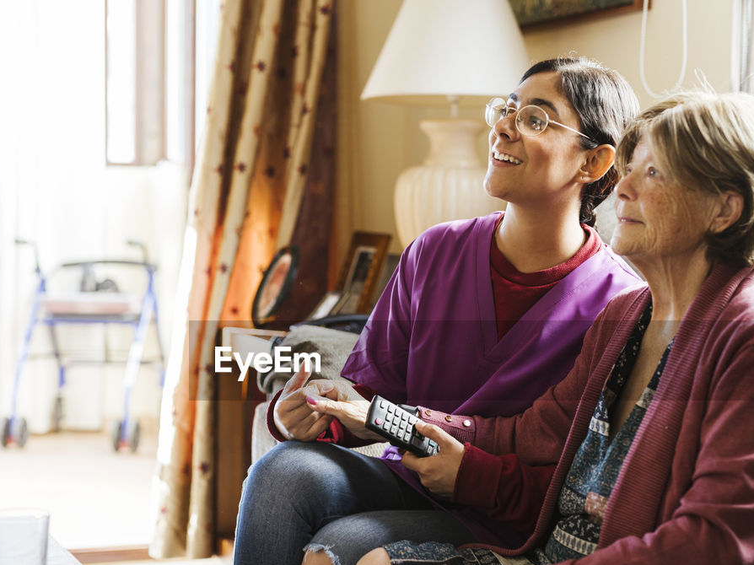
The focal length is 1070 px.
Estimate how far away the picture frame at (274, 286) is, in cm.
290.0
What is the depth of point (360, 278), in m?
2.811
